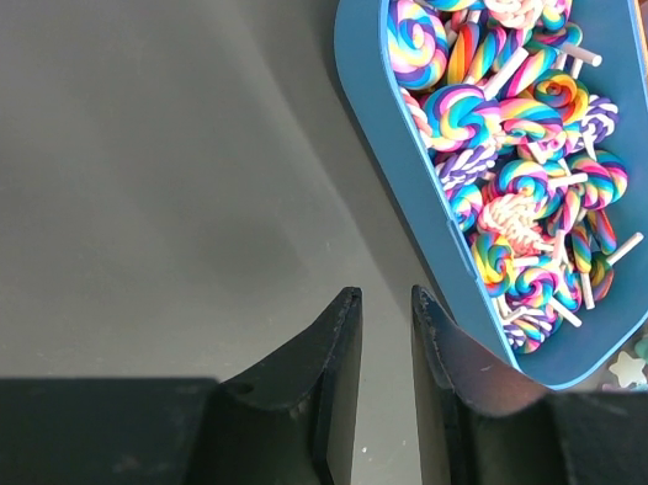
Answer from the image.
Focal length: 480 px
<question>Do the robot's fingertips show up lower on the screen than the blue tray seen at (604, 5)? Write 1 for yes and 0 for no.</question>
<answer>1</answer>
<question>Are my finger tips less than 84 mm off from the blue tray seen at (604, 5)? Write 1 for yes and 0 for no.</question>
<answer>0</answer>
